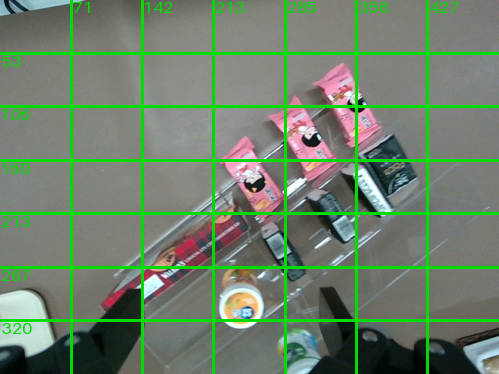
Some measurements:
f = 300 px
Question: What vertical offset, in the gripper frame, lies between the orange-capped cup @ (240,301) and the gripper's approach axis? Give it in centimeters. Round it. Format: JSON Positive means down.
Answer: {"down_cm": 12}

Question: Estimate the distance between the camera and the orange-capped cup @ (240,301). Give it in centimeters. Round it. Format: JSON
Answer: {"result_cm": 37}

